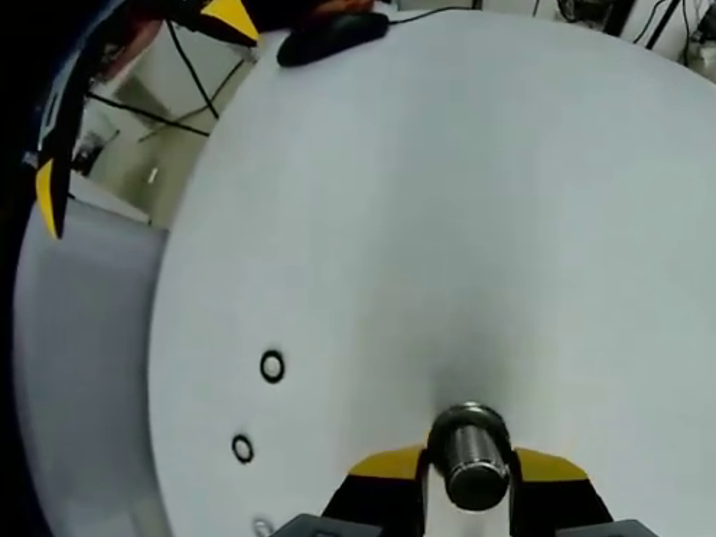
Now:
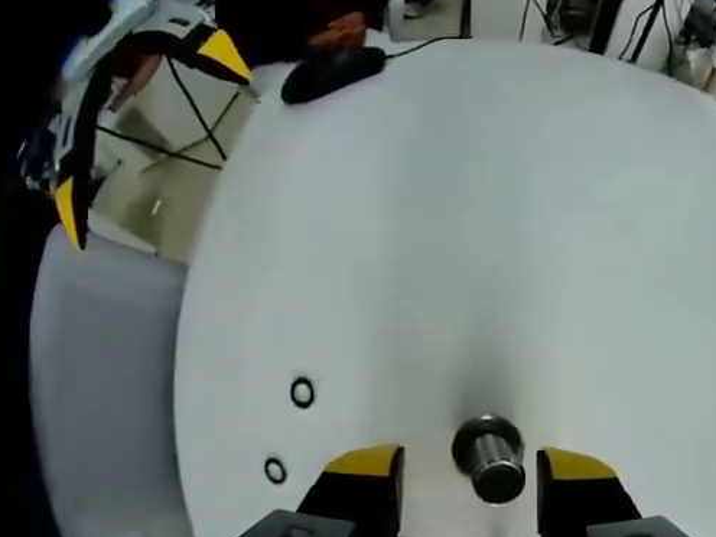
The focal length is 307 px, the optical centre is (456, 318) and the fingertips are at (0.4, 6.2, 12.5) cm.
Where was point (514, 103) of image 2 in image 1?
[521, 75]
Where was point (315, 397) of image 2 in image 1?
[285, 372]
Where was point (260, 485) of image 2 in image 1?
[228, 464]
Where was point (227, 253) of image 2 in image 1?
[208, 219]
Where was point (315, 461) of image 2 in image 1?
[284, 442]
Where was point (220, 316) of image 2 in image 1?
[197, 285]
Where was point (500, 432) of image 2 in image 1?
[483, 424]
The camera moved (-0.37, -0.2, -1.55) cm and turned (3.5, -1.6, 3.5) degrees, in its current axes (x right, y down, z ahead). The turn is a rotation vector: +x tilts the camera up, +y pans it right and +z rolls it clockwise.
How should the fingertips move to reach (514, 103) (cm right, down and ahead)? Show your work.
Same point in image 1: (521, 75)
Lens distortion: too large to triangulate
Depth ≈ 20.7 cm
Right of the camera ≈ 4.8 cm
Down from the camera ≈ -17.9 cm
From the fingertips = (right, down, depth) - fingertips = (4.8, -17.9, 20.7) - (0.4, 6.2, 12.5) = (4.4, -24.1, 8.2) cm
If I closed now, would that point be between the fingertips? no
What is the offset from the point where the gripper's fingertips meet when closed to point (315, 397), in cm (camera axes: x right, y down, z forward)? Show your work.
Same point in image 1: (285, 372)
Lens distortion: too large to triangulate
Depth ≈ 16.6 cm
Right of the camera ≈ -8.5 cm
Down from the camera ≈ 4.8 cm
From the fingertips = (right, down, depth) - fingertips = (-8.5, 4.8, 16.6) - (0.4, 6.2, 12.5) = (-8.9, -1.4, 4.1) cm
If I closed now, would that point be between the fingertips? no
